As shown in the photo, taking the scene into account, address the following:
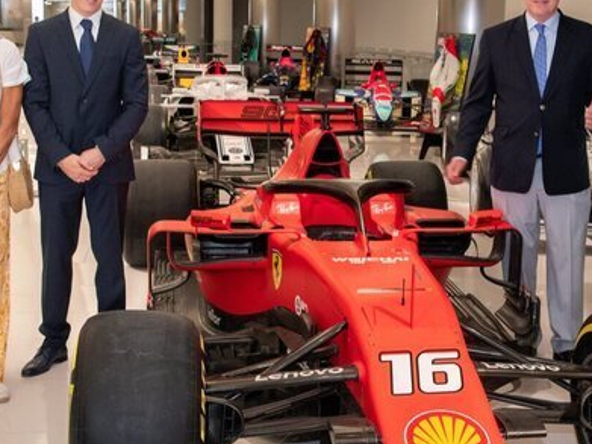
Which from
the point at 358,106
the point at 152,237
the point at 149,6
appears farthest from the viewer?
the point at 149,6

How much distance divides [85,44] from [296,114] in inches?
211

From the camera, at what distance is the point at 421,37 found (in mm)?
34702

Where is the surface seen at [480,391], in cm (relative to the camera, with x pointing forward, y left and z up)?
(334, -56, -51)

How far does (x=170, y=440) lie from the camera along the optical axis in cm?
322

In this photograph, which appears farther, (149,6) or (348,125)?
(149,6)

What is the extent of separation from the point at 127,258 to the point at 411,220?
3.22 meters

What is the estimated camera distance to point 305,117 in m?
10.1

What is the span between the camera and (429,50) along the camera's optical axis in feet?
114

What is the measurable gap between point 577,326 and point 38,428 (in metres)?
2.53

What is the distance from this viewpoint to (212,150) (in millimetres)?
10875

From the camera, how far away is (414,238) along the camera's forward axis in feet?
14.7

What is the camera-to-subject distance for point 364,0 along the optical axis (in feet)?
131

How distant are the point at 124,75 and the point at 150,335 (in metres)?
2.34

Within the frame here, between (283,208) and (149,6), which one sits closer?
(283,208)

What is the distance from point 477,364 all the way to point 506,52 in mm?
1962

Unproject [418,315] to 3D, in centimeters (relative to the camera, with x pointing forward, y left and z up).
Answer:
(362, -40, -31)

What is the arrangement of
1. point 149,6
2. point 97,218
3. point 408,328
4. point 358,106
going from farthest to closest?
1. point 149,6
2. point 358,106
3. point 97,218
4. point 408,328

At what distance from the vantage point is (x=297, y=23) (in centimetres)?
5062

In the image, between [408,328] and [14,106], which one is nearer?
[408,328]

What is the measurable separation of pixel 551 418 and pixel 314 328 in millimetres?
986

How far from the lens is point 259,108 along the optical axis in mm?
10756

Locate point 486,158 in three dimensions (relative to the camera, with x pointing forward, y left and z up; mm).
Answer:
(7588, -1306, 435)
